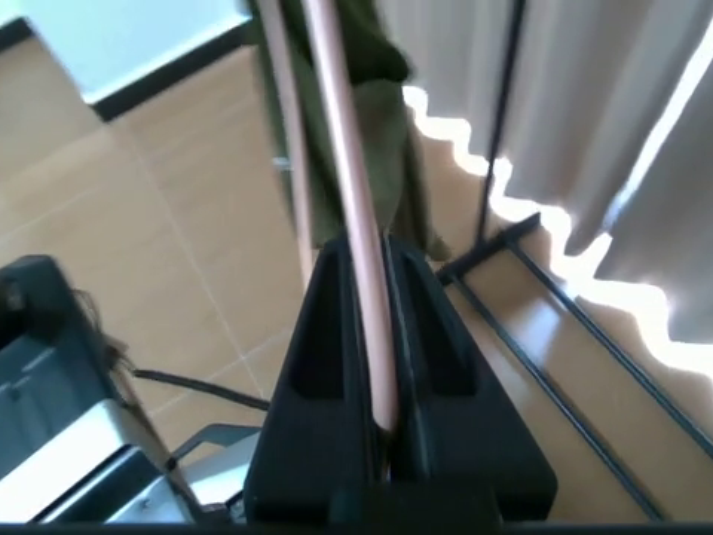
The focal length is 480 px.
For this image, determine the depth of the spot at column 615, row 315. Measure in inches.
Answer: 40.4
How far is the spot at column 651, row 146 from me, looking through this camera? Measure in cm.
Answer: 78.5
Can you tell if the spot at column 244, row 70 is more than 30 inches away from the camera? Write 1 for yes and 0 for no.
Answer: 1
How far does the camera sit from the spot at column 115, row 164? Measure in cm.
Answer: 153.5
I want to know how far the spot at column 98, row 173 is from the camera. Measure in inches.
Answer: 60.3
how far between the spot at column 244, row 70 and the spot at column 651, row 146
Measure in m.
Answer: 1.268
